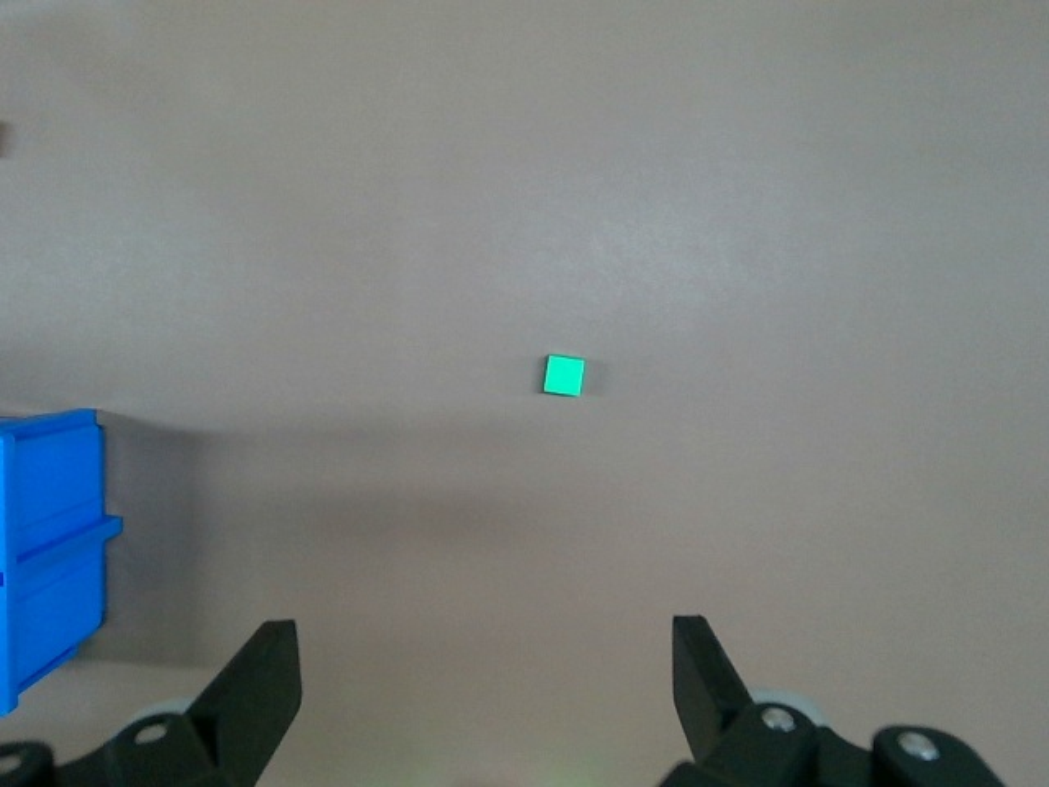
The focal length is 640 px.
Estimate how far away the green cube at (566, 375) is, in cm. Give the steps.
Physical span ≈ 4.0 cm
Endpoints: (544, 373), (585, 378)
Span in the image = √((585 − 544)² + (378 − 373)²) = 41 px
Depth = focal length × physical span / span in the image = 640 × 4.0 / 41 = 62.4 cm
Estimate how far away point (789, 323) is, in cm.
64.3
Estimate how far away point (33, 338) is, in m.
0.661
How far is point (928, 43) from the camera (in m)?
0.607
